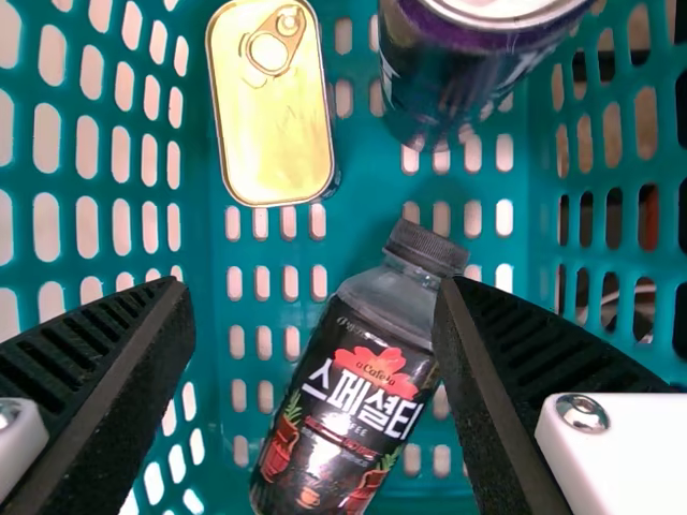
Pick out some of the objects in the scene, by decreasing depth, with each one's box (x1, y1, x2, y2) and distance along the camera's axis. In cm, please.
gold tin can: [206, 0, 338, 207]; 20.2 cm
teal plastic basket: [0, 0, 687, 515]; 18.6 cm
black plastic bottle: [250, 220, 468, 515]; 18.5 cm
dark purple can: [379, 0, 593, 151]; 11.3 cm

